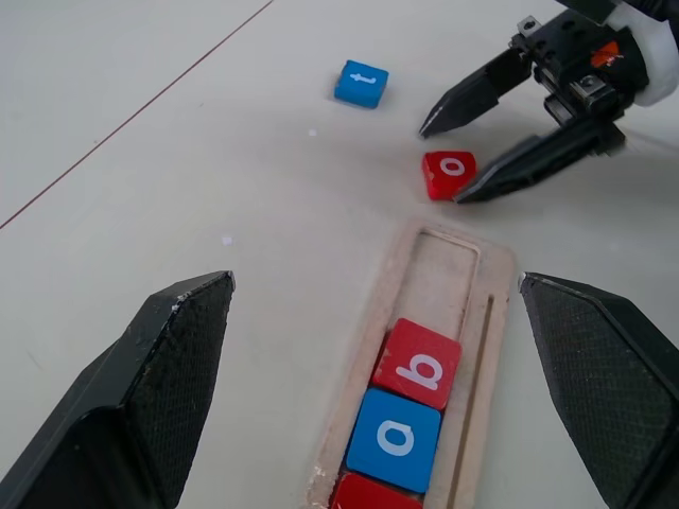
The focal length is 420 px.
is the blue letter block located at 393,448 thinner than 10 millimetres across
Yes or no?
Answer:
No
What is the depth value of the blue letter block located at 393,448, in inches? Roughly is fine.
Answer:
I'd estimate 6 inches.
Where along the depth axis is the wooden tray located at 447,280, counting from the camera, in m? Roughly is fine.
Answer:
I'd say 0.21 metres.
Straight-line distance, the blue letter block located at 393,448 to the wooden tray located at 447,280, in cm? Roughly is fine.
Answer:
It comes to 9 centimetres.
